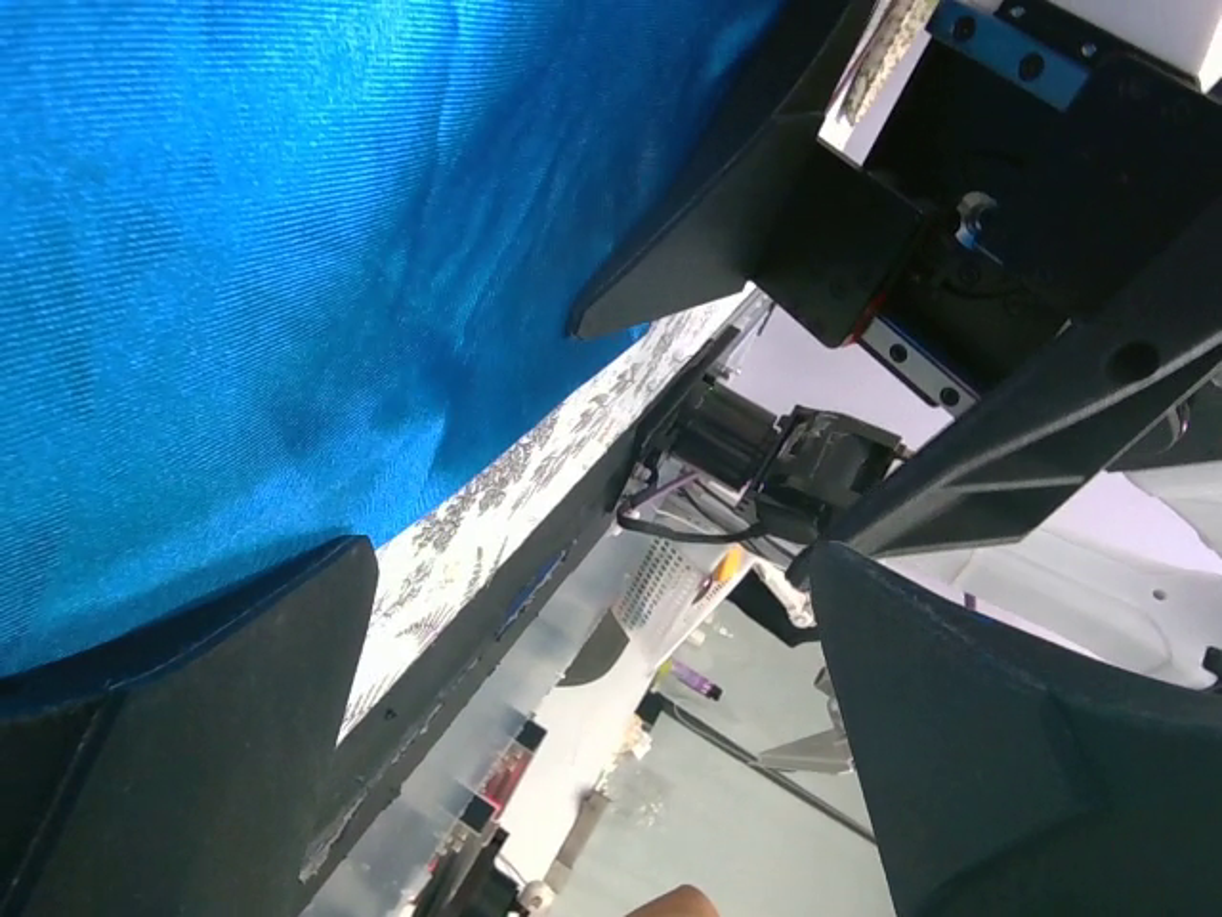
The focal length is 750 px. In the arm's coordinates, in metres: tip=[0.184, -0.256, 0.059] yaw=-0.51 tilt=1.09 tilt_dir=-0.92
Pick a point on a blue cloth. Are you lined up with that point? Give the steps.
Blue cloth: pixel (308, 230)
Where the gripper would land, going straight down: (408, 453)
Error right in the picture ≈ 0.006 m (measured parallel to the ground, though from here the point appears left of the landing spot)
Error up in the picture ≈ 0.070 m
Picture right, in the arm's axes = (cos(yaw), sin(yaw)) = (cos(-0.51), sin(-0.51)) = (0.873, -0.488)
Picture up, in the arm's axes = (-sin(yaw), cos(yaw)) = (0.488, 0.873)
Move = error right * picture right + error up * picture up = 0.006 * (0.873, -0.488) + 0.070 * (0.488, 0.873) = (0.039, 0.058) m
New position = tip + move = (0.184, -0.256) + (0.039, 0.058) = (0.223, -0.198) m
Distance to move = sqrt(0.039^2 + 0.058^2) = 0.070 m
Lined up (within 0.02 m)? 0.070 >= 0.02, so no
